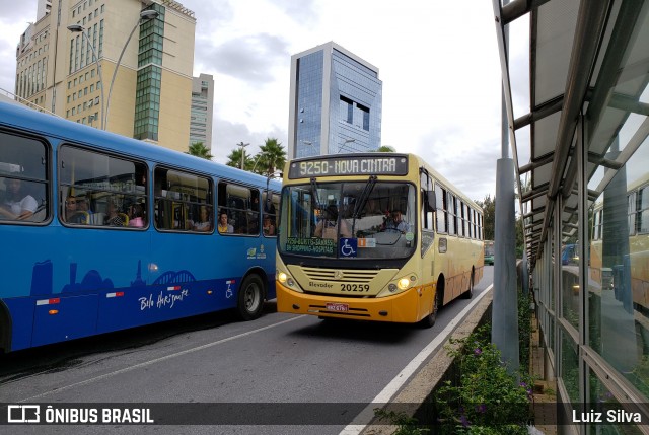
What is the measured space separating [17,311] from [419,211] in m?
5.75

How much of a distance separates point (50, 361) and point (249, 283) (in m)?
4.17

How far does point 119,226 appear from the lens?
6.88 metres

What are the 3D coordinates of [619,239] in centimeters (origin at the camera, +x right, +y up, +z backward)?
(159, -12, -259)

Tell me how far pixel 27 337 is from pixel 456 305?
10.9 metres

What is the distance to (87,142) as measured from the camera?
6469mm

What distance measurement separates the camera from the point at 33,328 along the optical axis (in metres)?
5.62

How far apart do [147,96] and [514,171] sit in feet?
267

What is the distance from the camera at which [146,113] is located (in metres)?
78.8

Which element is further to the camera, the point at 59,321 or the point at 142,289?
the point at 142,289

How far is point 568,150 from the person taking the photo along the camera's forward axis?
4258 mm

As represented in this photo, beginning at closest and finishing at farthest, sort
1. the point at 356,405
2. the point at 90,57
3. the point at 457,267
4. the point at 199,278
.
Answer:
the point at 356,405 < the point at 199,278 < the point at 457,267 < the point at 90,57

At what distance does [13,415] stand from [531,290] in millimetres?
21659

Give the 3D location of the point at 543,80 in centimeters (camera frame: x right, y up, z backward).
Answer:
(172, 108, -377)

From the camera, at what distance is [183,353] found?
7031 millimetres

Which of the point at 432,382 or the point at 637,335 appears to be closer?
the point at 637,335

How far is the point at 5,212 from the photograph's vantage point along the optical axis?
5414mm

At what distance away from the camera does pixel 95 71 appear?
3054 inches

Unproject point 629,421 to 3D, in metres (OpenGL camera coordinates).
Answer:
(1.43, -0.96, -2.25)

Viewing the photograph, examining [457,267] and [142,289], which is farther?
[457,267]

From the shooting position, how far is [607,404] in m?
2.70

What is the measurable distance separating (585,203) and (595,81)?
3.43ft

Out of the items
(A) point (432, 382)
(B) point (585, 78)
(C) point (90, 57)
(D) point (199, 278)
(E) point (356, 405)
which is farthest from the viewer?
(C) point (90, 57)
